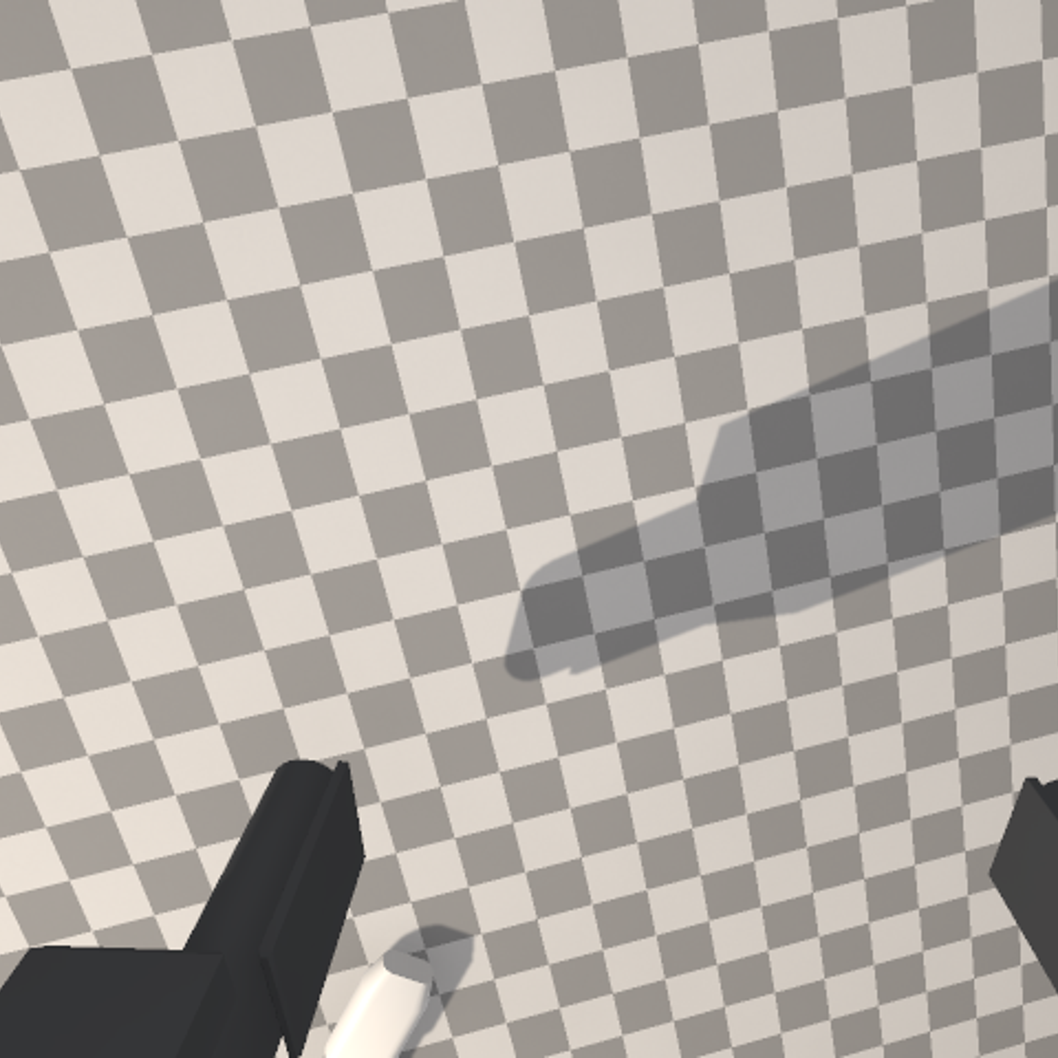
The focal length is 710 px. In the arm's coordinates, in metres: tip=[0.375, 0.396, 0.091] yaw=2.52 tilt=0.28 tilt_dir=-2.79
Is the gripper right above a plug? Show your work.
Plug: pixel (382, 1008)
Going straight down, the gripper lands at: (626, 709)
Error right in the picture ≈ -0.049 m
Error up in the picture ≈ -0.059 m
Picture right, in the arm's axes = (cos(yaw), sin(yaw)) = (cos(2.52), sin(2.52)) = (-0.813, 0.582)
Picture up, in the arm's axes = (-sin(yaw), cos(yaw)) = (-0.582, -0.813)
Move = error right × picture right + error up × picture up = -0.049 × (-0.813, 0.582) + (-0.059) × (-0.582, -0.813) = (0.074, 0.019) m
Goal = tip + move = (0.375, 0.396) + (0.074, 0.019) = (0.449, 0.415) m
Distance to move = √(0.074² + 0.019²) = 0.076 m
Lined up (within 0.02 m)? 0.076 ≥ 0.02, so no
